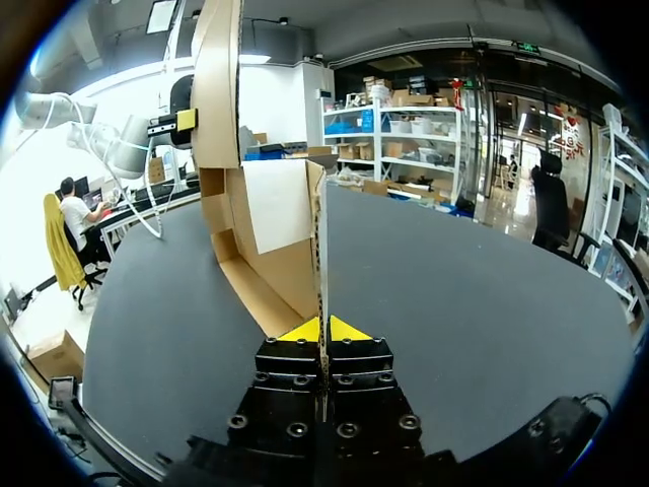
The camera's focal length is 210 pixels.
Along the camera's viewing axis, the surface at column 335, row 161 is 243 cm out.
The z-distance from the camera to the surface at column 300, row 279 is 16 cm.
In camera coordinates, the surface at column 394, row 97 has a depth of 220 cm.
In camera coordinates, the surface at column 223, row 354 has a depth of 15 cm.
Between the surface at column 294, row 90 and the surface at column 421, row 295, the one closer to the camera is the surface at column 421, row 295.
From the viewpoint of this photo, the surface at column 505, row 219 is 249 cm away.
